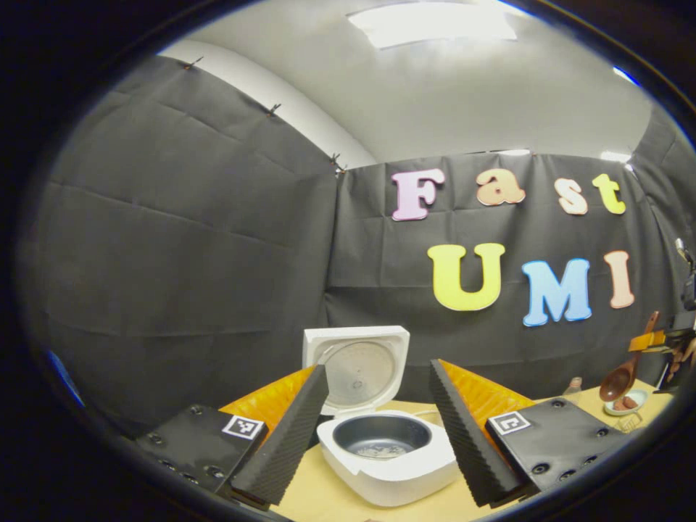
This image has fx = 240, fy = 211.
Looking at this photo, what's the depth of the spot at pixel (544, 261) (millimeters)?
737 millimeters.
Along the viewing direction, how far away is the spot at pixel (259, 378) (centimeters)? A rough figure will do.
79 centimeters.
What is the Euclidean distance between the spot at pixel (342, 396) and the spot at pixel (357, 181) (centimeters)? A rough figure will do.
128 centimeters.
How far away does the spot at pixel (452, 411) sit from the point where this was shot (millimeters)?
80 millimeters.
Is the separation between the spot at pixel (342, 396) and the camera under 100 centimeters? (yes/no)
Yes.
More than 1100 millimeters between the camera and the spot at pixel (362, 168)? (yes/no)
Yes.
